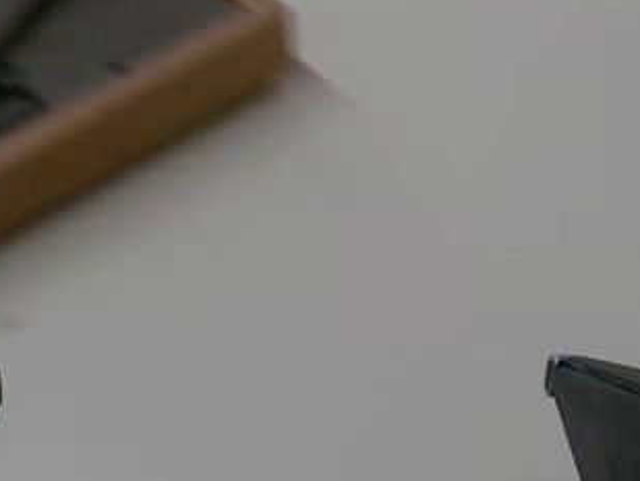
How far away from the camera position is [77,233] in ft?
0.683

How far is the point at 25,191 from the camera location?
0.206 m

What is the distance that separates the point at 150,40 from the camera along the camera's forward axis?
227mm

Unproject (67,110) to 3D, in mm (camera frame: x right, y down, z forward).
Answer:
(-65, -34, 208)

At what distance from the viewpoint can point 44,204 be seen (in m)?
0.211

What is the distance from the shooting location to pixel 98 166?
21.6 centimetres

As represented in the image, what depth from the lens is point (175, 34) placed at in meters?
0.228

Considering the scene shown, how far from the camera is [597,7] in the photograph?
0.823ft

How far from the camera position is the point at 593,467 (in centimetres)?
9.7

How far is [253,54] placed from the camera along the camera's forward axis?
228 millimetres

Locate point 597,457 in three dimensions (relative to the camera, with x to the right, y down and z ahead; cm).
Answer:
(3.1, 2.5, 9.6)
